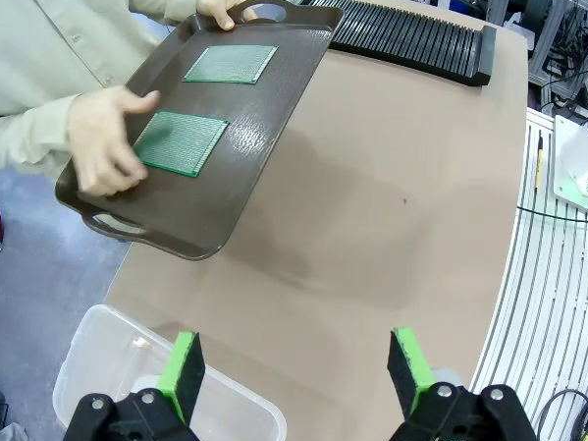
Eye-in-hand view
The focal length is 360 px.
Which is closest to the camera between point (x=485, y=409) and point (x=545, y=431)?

point (x=485, y=409)

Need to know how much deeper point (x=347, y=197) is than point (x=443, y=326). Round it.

0.10 m

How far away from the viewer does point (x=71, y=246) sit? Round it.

1.62 m

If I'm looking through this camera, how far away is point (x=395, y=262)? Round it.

0.51 m

